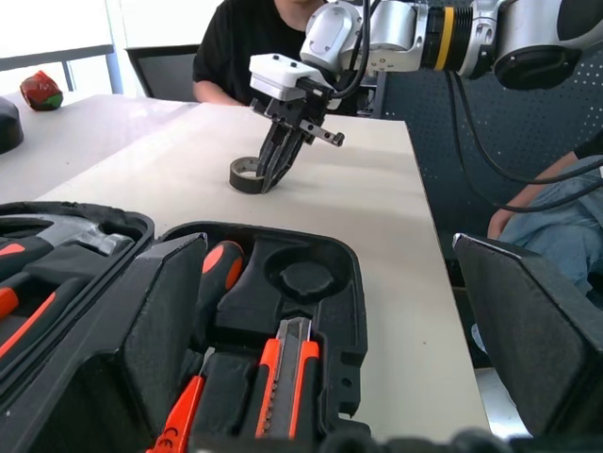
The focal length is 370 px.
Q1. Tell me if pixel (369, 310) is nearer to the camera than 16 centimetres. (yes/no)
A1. No.

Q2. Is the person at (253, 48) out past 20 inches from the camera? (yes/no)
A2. Yes.

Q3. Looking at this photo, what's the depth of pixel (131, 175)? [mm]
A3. Pixel (131, 175) is at a depth of 425 millimetres.

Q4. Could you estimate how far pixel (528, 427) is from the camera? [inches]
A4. Pixel (528, 427) is at a depth of 2.8 inches.

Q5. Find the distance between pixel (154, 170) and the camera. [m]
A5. Seen from the camera, pixel (154, 170) lies at a depth of 0.442 metres.

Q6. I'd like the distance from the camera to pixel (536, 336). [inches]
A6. In camera coordinates, pixel (536, 336) has a depth of 2.7 inches.

